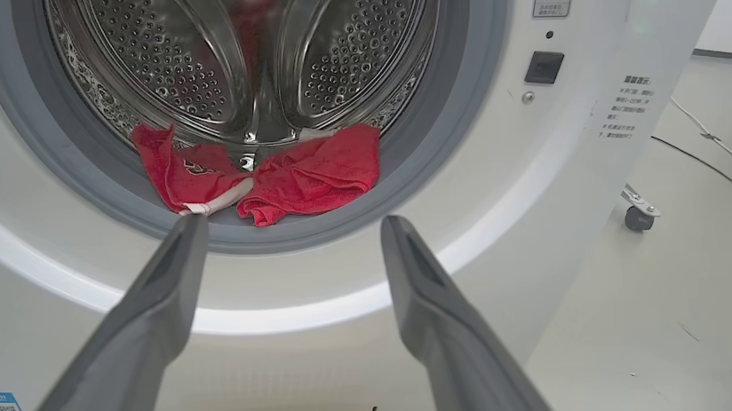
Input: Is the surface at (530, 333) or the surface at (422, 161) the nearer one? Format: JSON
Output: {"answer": "surface at (422, 161)"}
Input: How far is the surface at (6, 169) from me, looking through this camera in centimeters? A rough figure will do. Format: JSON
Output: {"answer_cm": 27}
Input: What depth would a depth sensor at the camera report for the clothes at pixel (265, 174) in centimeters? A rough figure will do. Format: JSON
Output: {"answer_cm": 35}
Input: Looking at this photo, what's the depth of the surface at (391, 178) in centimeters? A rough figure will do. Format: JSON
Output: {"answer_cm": 34}
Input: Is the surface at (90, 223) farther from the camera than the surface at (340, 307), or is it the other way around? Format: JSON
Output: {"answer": "surface at (340, 307)"}
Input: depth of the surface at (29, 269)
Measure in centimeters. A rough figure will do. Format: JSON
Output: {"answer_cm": 30}
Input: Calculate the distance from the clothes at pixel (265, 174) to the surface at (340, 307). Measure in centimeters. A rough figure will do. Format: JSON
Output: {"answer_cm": 14}
